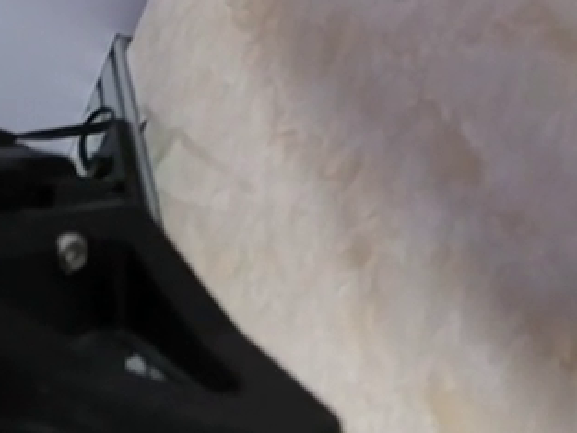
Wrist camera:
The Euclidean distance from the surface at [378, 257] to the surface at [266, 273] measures 3.5 inches.
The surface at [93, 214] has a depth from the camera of 6.7 inches.
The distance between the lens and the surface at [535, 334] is 9.7 inches.
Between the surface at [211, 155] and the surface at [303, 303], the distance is 6.0 inches.
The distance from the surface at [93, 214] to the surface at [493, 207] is 5.6 inches.
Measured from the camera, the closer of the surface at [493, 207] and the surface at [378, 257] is the surface at [493, 207].
